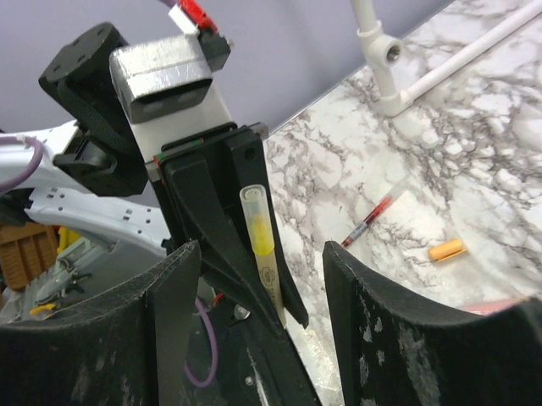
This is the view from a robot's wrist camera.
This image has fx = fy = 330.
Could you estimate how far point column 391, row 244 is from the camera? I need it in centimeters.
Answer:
47.1cm.
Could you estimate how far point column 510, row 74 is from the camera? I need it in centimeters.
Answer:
52.5cm.
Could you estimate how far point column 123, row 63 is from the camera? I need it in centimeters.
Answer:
14.2cm.
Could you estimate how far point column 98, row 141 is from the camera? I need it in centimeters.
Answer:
26.6cm.
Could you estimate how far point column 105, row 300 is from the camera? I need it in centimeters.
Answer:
8.3cm.
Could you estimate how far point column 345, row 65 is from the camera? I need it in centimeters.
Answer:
73.8cm.
